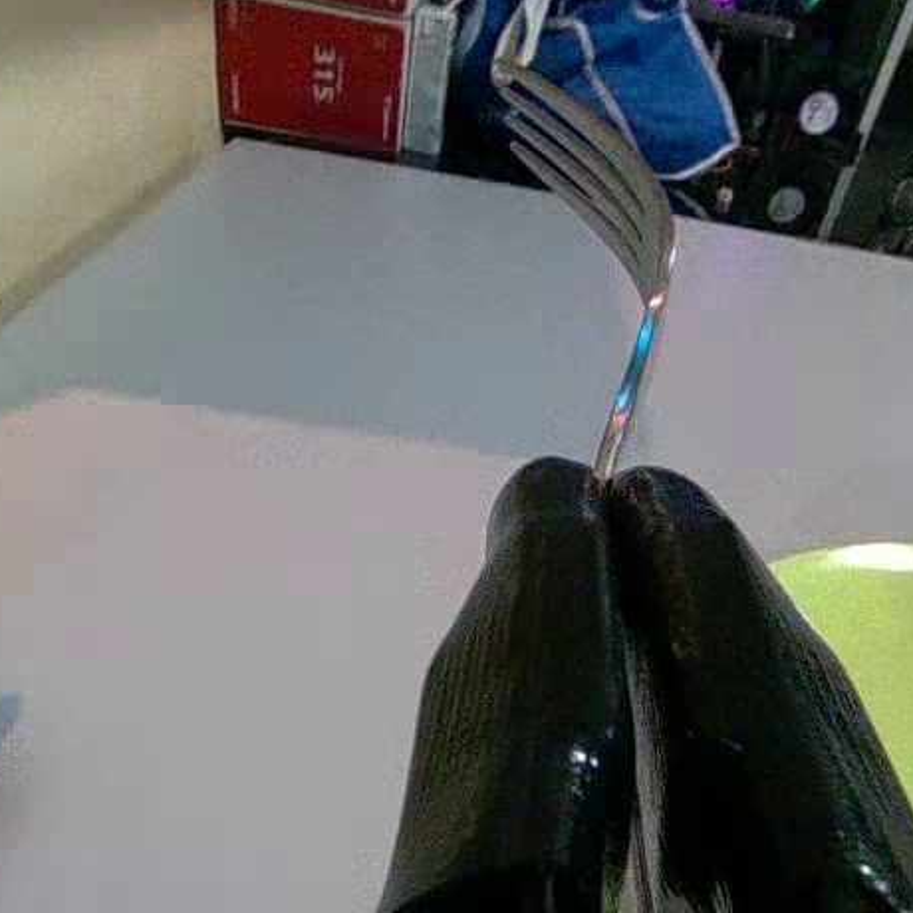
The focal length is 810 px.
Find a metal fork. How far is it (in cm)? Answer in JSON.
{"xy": [606, 197], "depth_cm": 12.3}
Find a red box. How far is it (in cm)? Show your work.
Pixel: (310, 70)
Edge pixels: (218, 55), (403, 89)
Apparent span = sqrt((403 - 218)**2 + (89 - 55)**2) = 188 px
Physical span ~ 14.8 cm
Distance from the camera = focal length * physical span / apparent span = 810 * 14.8 / 188 = 63.8 cm
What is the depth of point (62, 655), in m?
0.217
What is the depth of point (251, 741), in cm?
20.5
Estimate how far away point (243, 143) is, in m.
0.614
